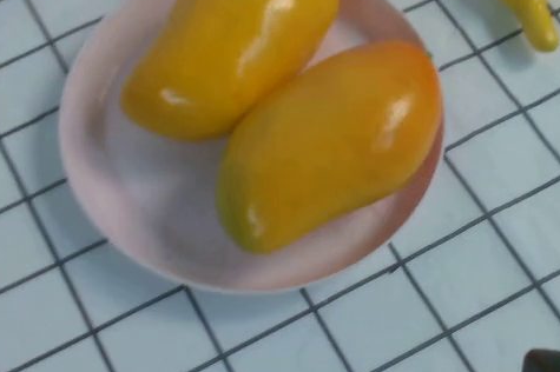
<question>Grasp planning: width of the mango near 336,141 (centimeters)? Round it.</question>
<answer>7 cm.</answer>
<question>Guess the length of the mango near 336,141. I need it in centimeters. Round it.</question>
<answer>11 cm.</answer>
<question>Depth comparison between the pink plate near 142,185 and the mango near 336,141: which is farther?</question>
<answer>The pink plate.</answer>
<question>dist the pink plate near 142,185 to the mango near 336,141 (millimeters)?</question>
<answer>113 mm.</answer>
